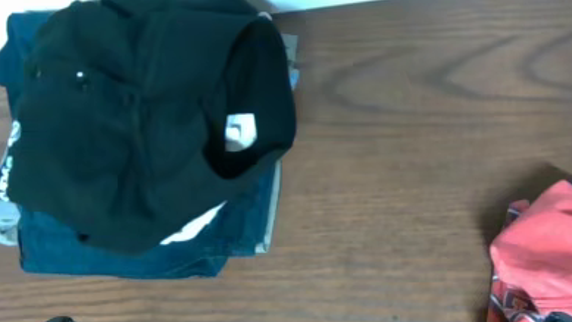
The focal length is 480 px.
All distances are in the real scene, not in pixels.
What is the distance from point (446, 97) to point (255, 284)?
26.9 centimetres

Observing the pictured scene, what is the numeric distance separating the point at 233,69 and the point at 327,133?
14.3 centimetres

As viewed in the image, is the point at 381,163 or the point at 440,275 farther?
the point at 381,163

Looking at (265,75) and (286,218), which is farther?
(286,218)

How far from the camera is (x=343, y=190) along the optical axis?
47.3cm

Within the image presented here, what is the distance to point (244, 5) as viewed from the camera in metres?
0.440

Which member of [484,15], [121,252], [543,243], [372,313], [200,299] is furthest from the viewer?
[484,15]

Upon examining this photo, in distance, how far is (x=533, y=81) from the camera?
0.477 metres

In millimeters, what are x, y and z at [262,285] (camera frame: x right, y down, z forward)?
(-22, 120, 457)

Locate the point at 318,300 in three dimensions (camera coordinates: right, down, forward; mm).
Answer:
(31, 131, 445)

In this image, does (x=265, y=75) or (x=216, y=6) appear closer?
(x=265, y=75)

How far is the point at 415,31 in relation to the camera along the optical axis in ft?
1.690

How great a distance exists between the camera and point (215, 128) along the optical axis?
387 mm

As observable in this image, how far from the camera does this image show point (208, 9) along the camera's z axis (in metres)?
0.435

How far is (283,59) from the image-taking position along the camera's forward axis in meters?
0.397

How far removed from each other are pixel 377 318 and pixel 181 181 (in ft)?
0.713

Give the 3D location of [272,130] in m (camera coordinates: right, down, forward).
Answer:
(-0.010, -0.026, 0.403)

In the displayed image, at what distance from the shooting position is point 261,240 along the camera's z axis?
45.0cm

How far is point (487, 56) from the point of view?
1.619 ft

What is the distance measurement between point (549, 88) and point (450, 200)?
15.7cm

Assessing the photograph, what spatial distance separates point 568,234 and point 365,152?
197 mm

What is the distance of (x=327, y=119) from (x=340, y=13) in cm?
12.9

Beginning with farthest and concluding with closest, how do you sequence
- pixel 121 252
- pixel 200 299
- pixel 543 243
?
pixel 200 299
pixel 121 252
pixel 543 243
